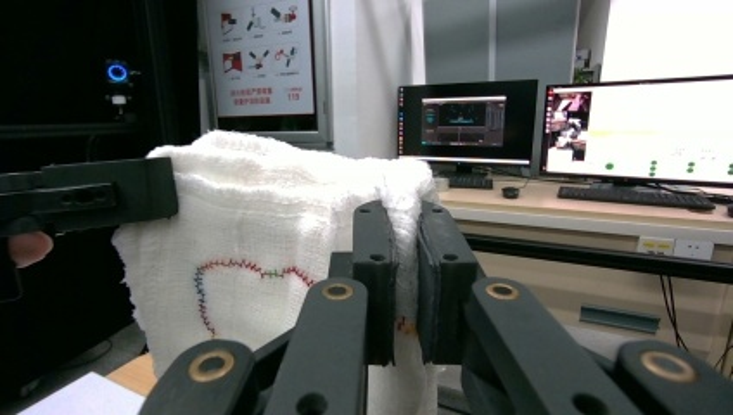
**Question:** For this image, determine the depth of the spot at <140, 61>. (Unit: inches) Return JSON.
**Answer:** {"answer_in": 54}

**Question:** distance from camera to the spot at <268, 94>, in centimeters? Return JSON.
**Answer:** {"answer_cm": 155}

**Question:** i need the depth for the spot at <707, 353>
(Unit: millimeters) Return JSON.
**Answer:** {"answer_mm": 1125}

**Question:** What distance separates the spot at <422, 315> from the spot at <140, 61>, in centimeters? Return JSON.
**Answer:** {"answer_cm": 165}

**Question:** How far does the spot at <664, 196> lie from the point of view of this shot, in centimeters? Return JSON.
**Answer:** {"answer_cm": 127}

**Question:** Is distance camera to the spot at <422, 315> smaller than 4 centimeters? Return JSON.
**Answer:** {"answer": false}

